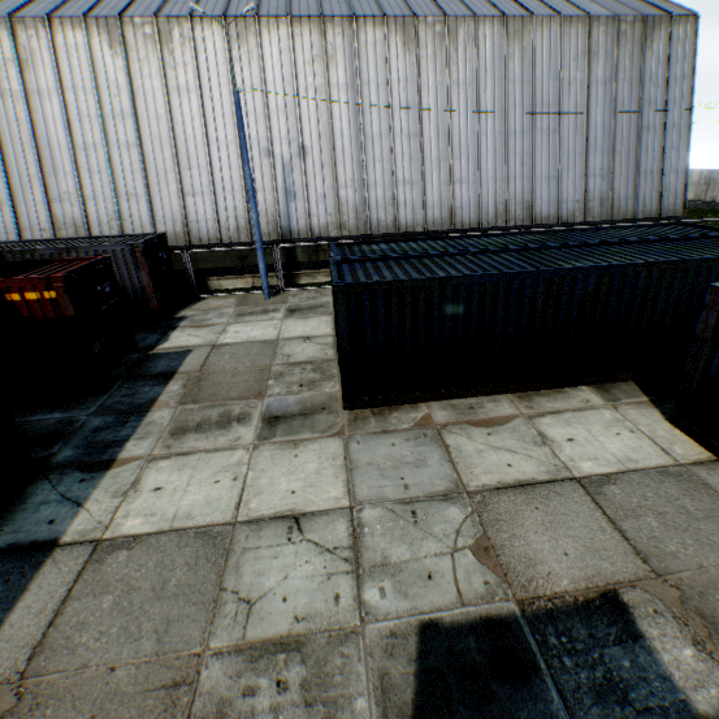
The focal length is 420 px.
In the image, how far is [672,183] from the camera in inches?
840

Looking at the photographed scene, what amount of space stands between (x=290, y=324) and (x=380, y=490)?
922cm

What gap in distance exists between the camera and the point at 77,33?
59.6ft

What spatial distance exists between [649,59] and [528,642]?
2703 cm

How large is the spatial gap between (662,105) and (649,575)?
24.9 metres

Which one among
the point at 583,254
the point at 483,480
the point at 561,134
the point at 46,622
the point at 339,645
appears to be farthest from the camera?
the point at 561,134

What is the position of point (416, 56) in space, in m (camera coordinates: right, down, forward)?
(2.71, -14.27, 19.14)

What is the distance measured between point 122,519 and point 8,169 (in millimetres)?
20021

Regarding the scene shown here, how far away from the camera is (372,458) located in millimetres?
8139

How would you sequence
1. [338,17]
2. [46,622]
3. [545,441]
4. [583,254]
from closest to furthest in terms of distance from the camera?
[46,622] → [545,441] → [583,254] → [338,17]

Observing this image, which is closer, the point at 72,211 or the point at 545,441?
the point at 545,441

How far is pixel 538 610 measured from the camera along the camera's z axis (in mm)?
5221

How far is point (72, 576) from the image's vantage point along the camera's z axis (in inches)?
245

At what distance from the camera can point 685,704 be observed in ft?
13.9

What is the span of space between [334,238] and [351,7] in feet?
35.5

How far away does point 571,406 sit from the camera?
9.31 metres

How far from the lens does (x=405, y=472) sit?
25.3ft

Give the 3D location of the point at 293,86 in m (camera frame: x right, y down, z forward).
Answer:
(-3.05, -12.66, 19.16)

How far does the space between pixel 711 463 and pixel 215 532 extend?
28.7 feet

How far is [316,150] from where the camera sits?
19.8m

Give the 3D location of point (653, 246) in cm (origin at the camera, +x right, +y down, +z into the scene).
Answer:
(797, -307, 1083)

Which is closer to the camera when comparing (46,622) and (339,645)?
(339,645)

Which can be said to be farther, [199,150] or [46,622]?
[199,150]
